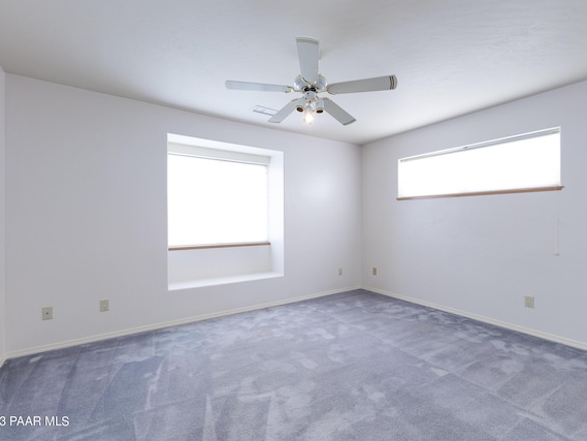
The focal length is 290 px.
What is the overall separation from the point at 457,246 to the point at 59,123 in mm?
4552

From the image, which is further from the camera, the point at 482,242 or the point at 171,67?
the point at 482,242

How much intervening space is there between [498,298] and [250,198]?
3460mm

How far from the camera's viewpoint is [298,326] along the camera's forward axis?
127 inches

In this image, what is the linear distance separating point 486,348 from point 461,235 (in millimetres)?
1422

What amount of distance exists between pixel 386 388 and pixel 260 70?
105 inches

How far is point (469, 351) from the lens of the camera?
8.49 feet

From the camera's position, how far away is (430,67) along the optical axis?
241cm

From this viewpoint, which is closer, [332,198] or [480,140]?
[480,140]

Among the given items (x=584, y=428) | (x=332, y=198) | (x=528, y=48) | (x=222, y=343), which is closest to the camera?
(x=584, y=428)

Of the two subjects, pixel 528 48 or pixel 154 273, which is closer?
pixel 528 48

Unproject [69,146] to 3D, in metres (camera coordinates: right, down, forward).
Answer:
(-2.14, -0.71, 2.84)

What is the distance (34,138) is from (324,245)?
364cm

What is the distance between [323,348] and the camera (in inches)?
106

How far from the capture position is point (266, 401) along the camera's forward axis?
1.92 meters

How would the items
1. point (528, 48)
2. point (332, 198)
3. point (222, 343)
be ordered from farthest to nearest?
point (332, 198) > point (222, 343) > point (528, 48)

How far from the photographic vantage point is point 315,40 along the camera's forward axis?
1.63m

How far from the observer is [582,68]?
2410 mm

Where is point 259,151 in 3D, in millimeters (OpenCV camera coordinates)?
(-485, -999, 4234)

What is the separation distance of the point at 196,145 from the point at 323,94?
1868mm

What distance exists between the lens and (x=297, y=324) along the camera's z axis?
3.30 m

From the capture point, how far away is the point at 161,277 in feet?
10.9

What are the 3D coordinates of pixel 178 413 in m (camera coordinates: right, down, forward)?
(-0.70, 1.18, 1.81)
